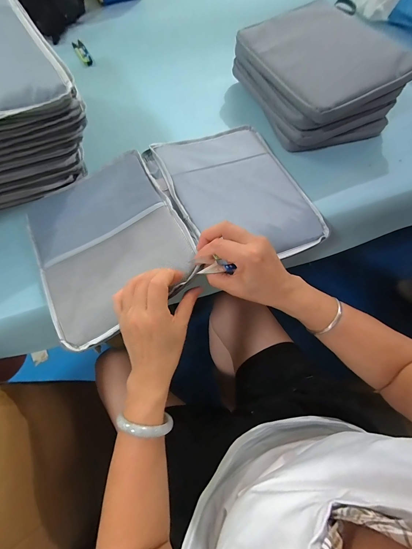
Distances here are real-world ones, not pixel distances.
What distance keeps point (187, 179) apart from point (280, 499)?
0.417 metres

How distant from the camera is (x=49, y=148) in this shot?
15.84 inches

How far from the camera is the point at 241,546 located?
0.673 ft

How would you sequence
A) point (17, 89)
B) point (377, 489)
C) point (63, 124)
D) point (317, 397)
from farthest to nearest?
point (317, 397), point (63, 124), point (17, 89), point (377, 489)

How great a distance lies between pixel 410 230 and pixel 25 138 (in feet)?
3.519

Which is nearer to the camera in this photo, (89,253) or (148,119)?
(89,253)

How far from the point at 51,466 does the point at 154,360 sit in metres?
0.349

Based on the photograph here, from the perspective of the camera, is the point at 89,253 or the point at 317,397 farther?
the point at 317,397

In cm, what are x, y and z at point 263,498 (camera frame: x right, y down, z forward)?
(5.4, 21.1, 23.9)

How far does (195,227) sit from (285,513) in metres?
0.324

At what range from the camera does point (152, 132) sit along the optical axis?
534 mm

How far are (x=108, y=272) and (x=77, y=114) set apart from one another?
0.255 m

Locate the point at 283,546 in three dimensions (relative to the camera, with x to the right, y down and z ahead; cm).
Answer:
(5.9, 20.9, 19.4)

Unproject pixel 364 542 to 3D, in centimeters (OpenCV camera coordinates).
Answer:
(11.4, 19.3, 18.2)

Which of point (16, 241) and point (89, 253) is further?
point (16, 241)

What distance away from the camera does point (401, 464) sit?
20.7 cm

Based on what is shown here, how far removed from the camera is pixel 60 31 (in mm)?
626

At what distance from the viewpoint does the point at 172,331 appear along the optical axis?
0.281 m

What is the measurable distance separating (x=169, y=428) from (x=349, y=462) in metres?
0.191

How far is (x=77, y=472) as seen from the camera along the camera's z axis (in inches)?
18.79

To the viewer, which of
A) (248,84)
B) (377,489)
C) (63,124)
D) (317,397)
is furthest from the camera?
(248,84)

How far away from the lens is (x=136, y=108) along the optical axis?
21.86 inches

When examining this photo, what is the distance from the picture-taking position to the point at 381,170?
475 mm
